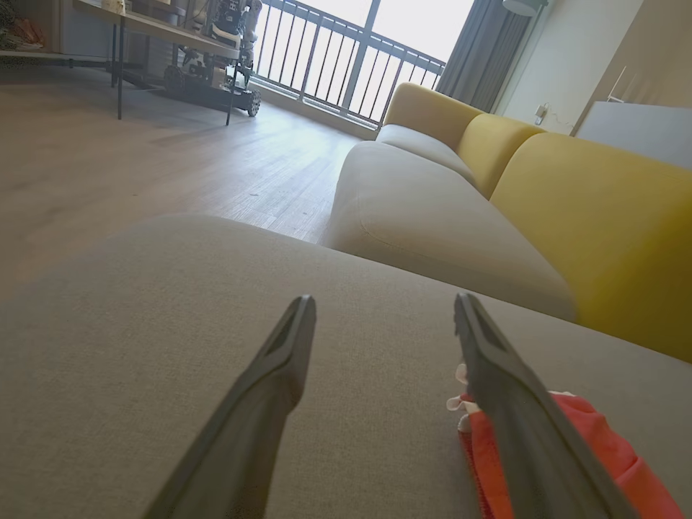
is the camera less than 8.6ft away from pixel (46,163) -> Yes.
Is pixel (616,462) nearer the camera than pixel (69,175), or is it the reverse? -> Pixel (616,462).
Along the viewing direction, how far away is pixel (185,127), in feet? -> Approx. 6.4ft.
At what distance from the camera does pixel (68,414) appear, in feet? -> Approx. 0.7ft.
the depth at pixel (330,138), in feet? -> Approx. 9.1ft.
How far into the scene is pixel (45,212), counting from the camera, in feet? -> Approx. 3.4ft.
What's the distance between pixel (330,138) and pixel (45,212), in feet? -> Approx. 6.8ft.
